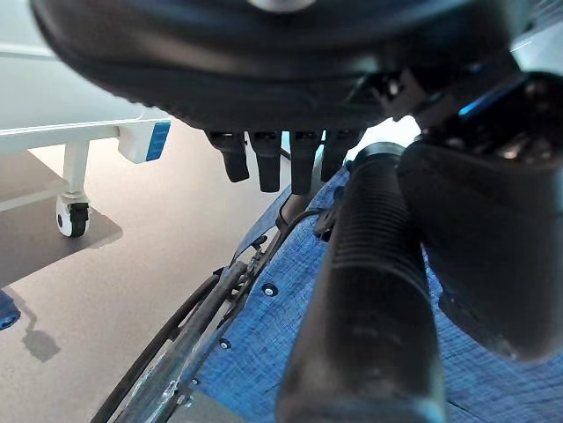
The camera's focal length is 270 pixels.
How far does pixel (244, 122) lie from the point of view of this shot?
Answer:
roughly 7.3 cm
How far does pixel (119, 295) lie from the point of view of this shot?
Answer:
roughly 63.9 cm
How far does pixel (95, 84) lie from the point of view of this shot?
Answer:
roughly 6.1 cm
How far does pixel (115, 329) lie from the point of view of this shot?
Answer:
roughly 60.5 cm
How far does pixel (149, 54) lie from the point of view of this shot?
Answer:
roughly 4.9 cm
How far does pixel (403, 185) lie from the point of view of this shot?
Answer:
roughly 5.9 cm
